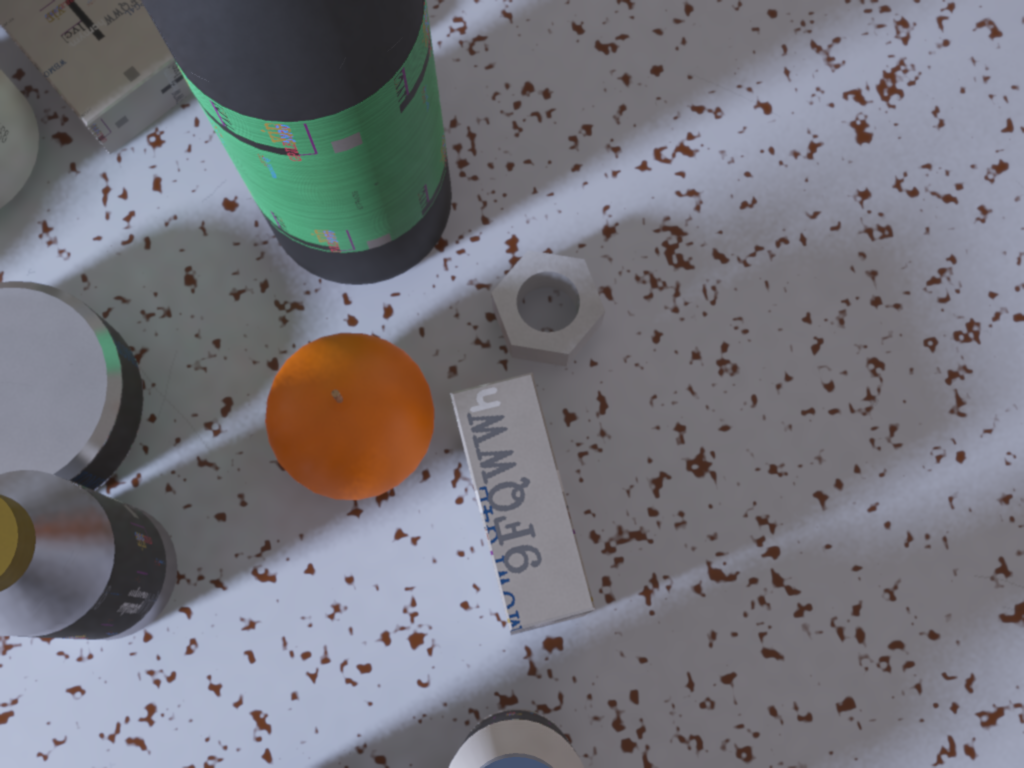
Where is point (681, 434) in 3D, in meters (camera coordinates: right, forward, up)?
(0.066, 0.467, -0.020)

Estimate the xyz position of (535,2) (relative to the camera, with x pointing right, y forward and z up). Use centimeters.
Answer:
(1.0, 50.9, 16.3)

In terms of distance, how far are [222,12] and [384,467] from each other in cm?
17.9

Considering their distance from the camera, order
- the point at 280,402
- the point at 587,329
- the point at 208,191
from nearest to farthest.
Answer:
1. the point at 280,402
2. the point at 587,329
3. the point at 208,191

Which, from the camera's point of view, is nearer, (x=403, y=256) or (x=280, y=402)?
(x=280, y=402)

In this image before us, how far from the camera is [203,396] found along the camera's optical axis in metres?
0.471

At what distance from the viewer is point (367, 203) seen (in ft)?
1.319

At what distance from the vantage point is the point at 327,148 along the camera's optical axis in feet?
1.162

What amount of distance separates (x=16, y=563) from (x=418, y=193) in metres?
0.181

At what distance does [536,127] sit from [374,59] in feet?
0.599

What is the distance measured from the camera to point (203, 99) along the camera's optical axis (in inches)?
13.55

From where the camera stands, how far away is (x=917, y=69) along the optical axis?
502 millimetres

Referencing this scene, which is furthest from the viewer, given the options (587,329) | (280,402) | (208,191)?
(208,191)

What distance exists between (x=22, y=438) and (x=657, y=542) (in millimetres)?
238

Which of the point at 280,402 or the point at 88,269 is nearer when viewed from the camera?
the point at 280,402

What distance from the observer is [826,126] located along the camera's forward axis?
496 millimetres

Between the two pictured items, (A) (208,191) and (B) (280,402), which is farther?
(A) (208,191)

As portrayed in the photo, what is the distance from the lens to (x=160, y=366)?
474 mm

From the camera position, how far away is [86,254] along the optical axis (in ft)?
1.589

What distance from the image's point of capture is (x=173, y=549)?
0.455 meters

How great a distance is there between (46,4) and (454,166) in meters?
0.175

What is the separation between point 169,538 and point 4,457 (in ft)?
0.219

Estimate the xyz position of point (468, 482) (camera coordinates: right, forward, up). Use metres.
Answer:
(-0.017, 0.463, -0.038)
